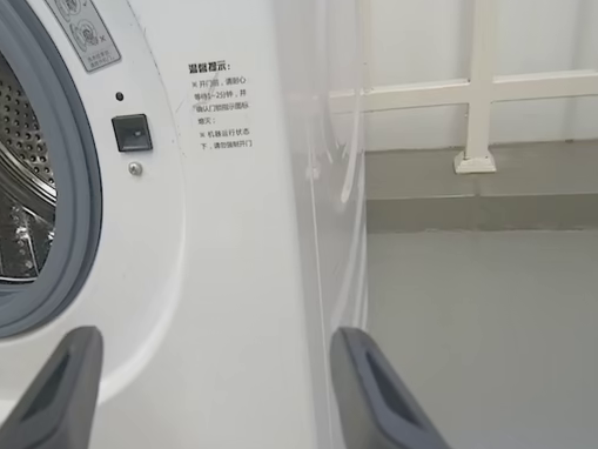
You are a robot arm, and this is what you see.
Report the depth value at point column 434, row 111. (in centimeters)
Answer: 109.8 cm
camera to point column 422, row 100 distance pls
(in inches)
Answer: 40.6 in
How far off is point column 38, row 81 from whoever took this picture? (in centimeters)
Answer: 30.6 cm
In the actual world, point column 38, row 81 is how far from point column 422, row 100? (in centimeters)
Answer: 81.4 cm
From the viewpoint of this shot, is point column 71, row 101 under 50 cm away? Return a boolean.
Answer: true
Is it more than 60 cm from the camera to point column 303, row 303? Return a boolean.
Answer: false
